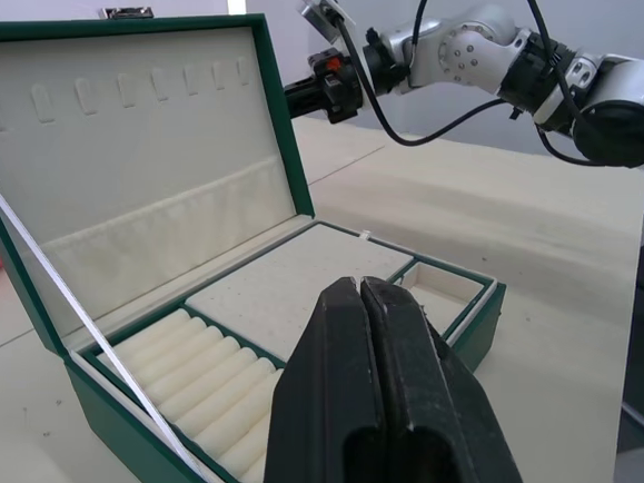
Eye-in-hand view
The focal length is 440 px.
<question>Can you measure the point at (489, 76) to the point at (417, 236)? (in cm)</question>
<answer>17.4 cm</answer>
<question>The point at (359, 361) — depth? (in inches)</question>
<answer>2.5 in</answer>
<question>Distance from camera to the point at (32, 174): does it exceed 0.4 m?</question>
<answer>No</answer>
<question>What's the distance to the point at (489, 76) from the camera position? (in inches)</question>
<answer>14.4 in</answer>
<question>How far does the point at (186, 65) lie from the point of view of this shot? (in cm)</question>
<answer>30.7 cm</answer>
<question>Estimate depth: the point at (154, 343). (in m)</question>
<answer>0.251 m</answer>
